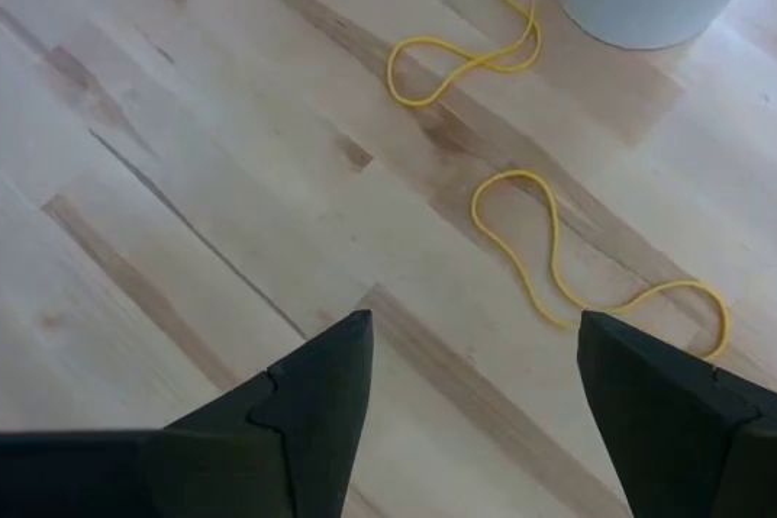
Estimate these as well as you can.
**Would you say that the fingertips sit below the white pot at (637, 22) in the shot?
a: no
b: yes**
b

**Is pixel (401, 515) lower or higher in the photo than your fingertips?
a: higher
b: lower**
b

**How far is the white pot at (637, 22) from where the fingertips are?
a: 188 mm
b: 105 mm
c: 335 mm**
a

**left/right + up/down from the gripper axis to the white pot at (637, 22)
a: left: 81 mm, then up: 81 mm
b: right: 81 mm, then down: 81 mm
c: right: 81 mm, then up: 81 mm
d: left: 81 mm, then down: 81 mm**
c

